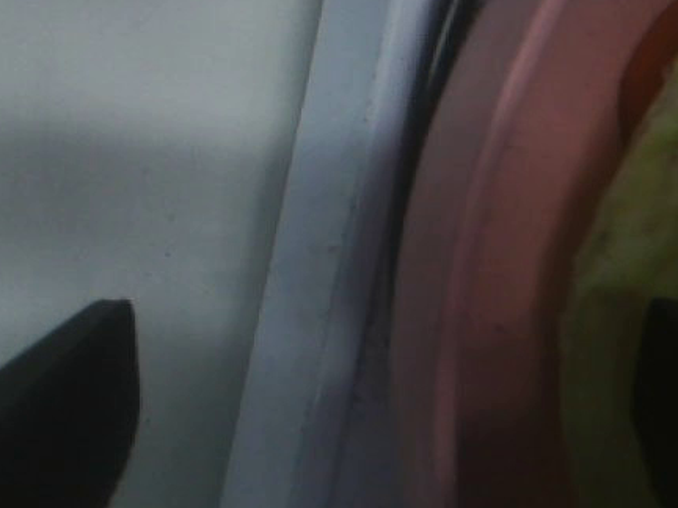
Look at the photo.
Left/right offset of the pink plate seen at x=517, y=201 with respect to the end effector (centimeters)?

right 2.1

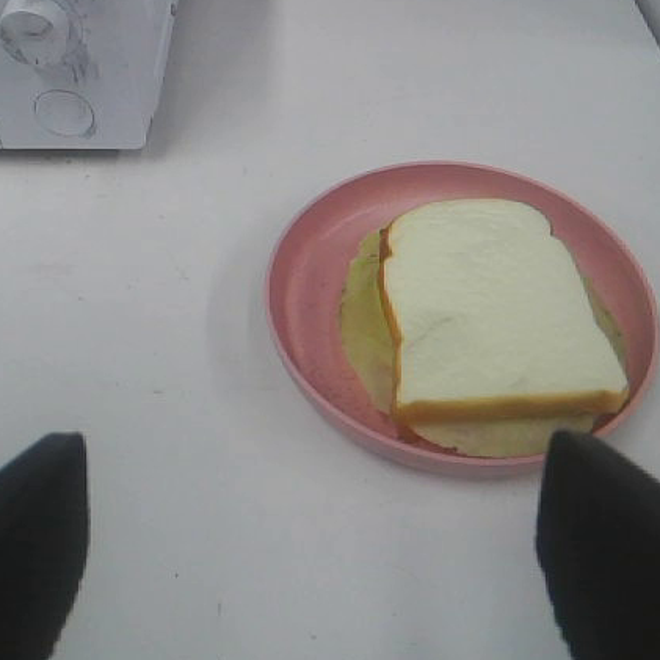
Left/right offset of the sandwich seen at x=494, y=322 with respect to the end effector (centimeters)?

right 9.2

